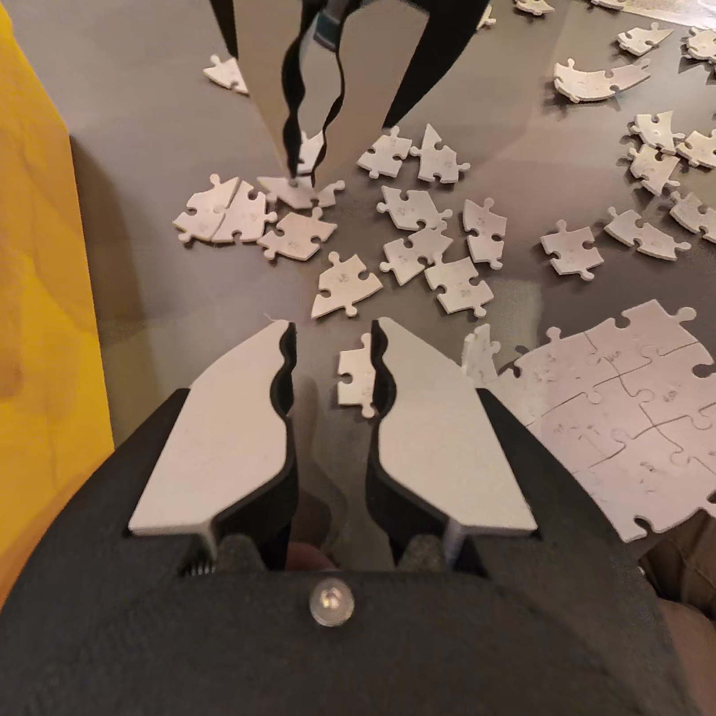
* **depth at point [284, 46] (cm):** 12.5
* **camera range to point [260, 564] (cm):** 5.6
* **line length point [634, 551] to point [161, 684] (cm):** 18.6
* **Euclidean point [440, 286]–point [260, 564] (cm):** 16.3
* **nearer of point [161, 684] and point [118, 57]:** point [161, 684]
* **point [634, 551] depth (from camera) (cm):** 15.9
